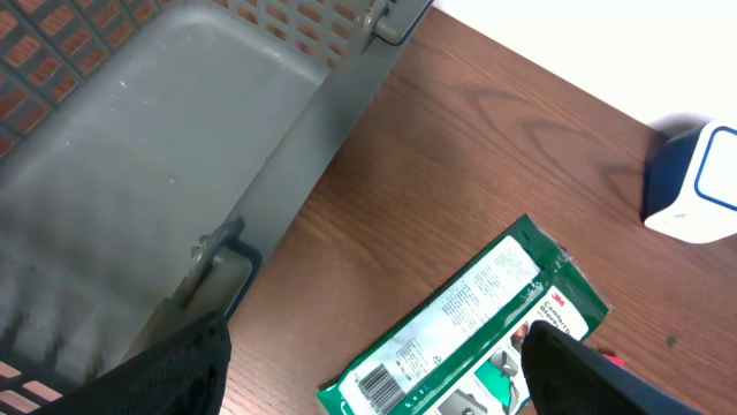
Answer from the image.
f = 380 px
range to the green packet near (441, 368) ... 35.6 centimetres
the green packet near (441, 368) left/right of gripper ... Right
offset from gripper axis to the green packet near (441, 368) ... Right 6.7 centimetres / down 22.2 centimetres
